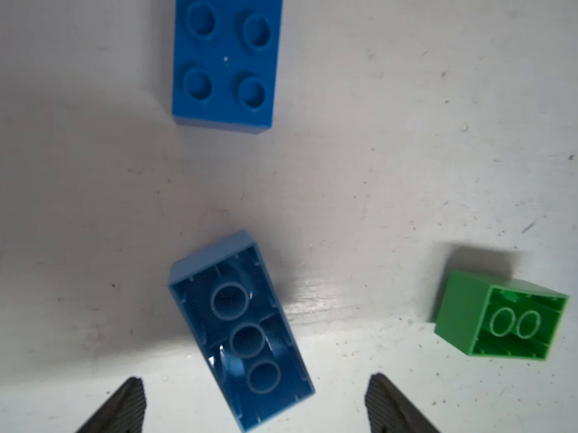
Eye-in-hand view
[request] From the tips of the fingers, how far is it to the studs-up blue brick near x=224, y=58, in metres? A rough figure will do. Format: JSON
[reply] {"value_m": 0.10}
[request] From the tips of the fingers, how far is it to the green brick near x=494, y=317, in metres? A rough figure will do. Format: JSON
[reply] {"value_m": 0.11}
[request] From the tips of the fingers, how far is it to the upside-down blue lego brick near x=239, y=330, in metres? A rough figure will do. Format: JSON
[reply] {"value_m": 0.02}
